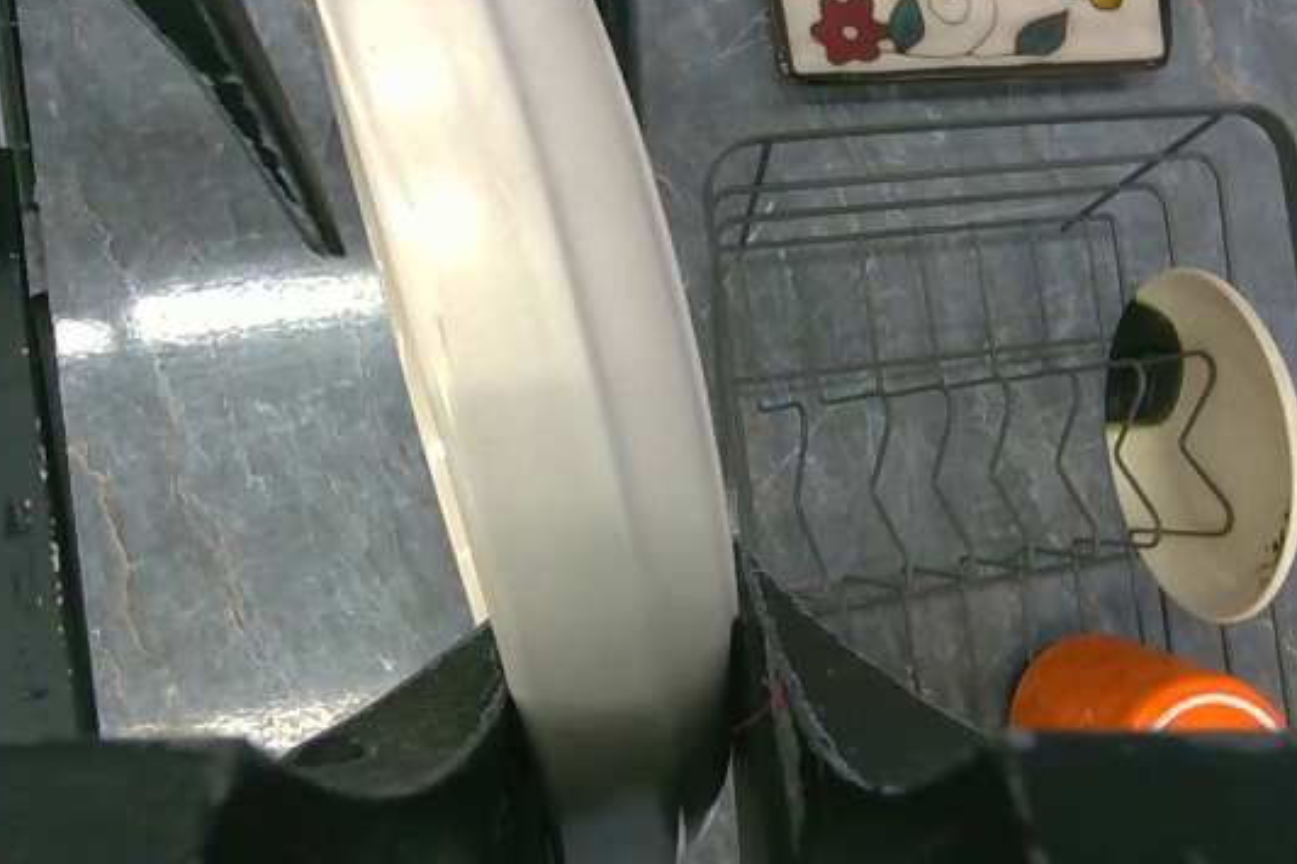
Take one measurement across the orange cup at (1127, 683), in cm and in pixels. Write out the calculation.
Physical size: about 9.6 cm
Edge pixels: (1020, 683), (1247, 683)
Size in pixels = 1247 - 1020 = 227 px
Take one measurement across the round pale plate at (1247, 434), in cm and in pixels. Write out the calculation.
Physical size: about 14.8 cm
Edge pixels: (1177, 269), (1236, 622)
Size in pixels = sqrt((1236 - 1177)^2 + (622 - 269)^2) = 358 px
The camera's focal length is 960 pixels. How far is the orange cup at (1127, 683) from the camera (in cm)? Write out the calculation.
Depth = focal length * physical size / size in pixels = 960 * 9.6 / 227 = 40.6 cm
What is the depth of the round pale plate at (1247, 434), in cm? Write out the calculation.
Depth = focal length * physical size / size in pixels = 960 * 14.8 / 358 = 39.7 cm
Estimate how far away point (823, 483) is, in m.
0.47
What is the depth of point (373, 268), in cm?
43.7
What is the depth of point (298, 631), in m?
0.42
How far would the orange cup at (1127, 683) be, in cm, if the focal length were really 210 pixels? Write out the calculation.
Depth = focal length * physical size / size in pixels = 210 * 9.6 / 227 = 8.9 cm
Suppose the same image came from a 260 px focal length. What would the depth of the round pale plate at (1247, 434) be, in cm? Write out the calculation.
Depth = focal length * physical size / size in pixels = 260 * 14.8 / 358 = 10.7 cm
